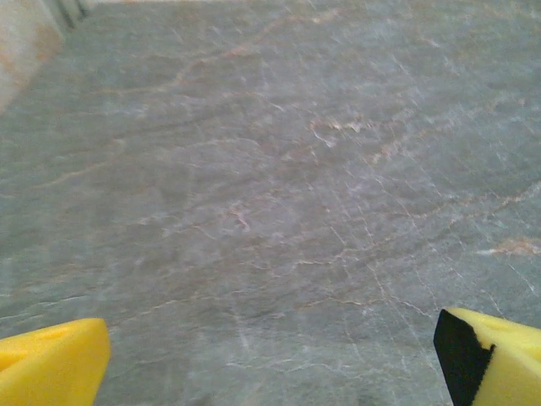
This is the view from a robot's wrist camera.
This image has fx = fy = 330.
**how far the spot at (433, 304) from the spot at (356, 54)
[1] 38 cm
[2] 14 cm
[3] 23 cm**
[3] 23 cm

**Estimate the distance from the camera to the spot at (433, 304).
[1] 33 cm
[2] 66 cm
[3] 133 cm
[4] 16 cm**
[4] 16 cm

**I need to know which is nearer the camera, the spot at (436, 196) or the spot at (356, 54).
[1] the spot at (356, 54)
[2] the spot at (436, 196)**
[2] the spot at (436, 196)

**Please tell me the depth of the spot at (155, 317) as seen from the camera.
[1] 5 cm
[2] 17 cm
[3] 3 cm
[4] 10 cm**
[2] 17 cm

